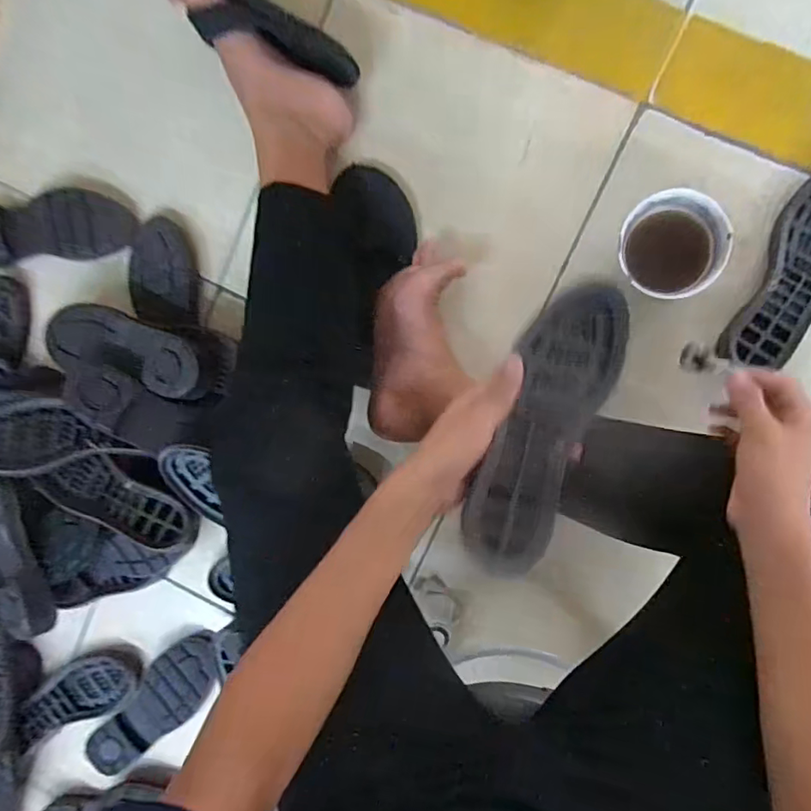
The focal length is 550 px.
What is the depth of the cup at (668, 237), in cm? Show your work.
Endpoints: (618, 244), (732, 244)
Real span ≈ 12.9 cm
Span in pixels = 732 - 618 = 114 px
Depth = focal length × real span / span in pixels = 550 × 12.9 / 114 = 62.2 cm
